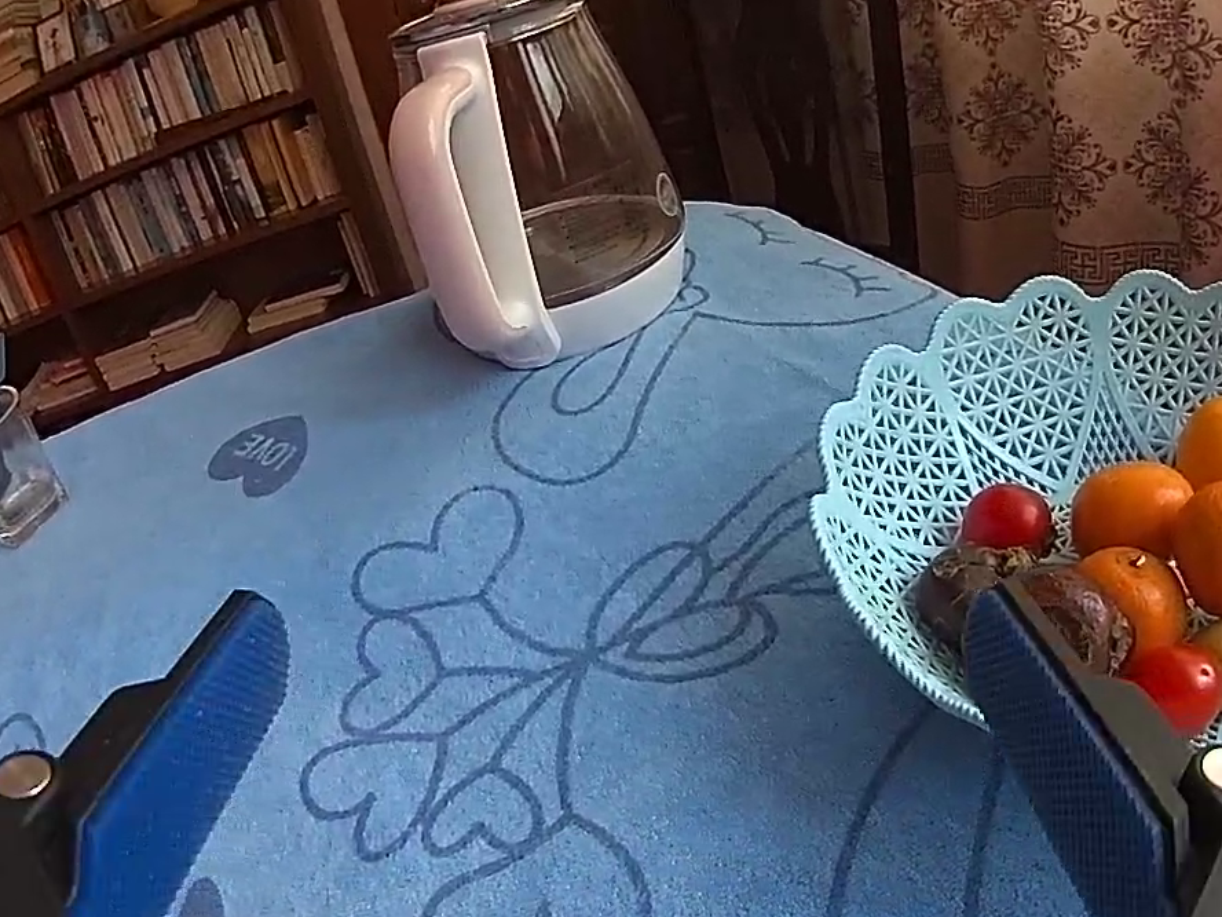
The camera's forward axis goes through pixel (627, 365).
Could you estimate the x, y, z coordinates of the white handle relative to the camera? I'd like them in centimetres, and the axes are x right, y down, z forward.
[-6.2, -1.9, 38.8]
